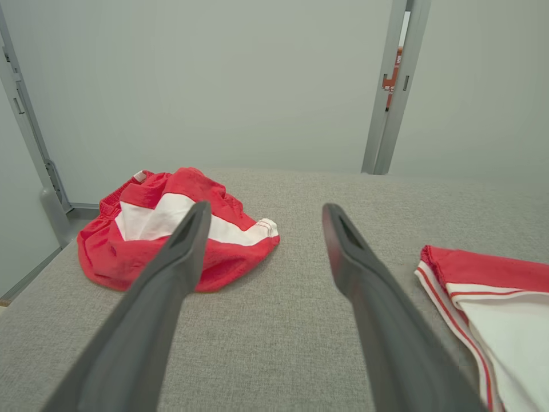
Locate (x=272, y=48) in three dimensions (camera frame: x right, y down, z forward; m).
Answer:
(-0.004, -0.378, 0.652)

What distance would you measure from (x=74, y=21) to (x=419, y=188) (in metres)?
0.86

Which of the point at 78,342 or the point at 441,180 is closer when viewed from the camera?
the point at 78,342

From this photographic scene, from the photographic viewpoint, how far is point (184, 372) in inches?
7.85

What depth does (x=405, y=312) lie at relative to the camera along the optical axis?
0.07 meters

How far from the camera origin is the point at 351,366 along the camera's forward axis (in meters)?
0.21

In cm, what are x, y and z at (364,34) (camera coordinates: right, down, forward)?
(20.8, -39.4, 63.1)

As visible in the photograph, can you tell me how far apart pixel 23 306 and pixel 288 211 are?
0.981 feet

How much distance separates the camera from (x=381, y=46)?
64.2 centimetres

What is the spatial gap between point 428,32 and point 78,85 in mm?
890

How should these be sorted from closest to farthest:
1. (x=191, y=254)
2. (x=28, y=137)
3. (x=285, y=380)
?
(x=191, y=254) → (x=285, y=380) → (x=28, y=137)

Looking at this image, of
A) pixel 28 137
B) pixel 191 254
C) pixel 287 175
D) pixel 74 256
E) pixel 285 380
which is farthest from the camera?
pixel 28 137

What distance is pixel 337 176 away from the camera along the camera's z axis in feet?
1.54

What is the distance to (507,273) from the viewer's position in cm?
25.5

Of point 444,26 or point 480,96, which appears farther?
point 480,96

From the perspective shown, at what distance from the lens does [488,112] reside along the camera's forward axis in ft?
2.31

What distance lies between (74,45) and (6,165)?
353 millimetres

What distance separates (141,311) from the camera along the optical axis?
0.06 meters

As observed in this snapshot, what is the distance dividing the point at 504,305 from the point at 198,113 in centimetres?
72.1

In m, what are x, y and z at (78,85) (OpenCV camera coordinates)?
(-0.536, -0.330, 0.708)

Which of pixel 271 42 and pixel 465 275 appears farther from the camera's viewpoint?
pixel 271 42

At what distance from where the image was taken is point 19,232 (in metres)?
0.58

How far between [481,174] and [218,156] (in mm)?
741
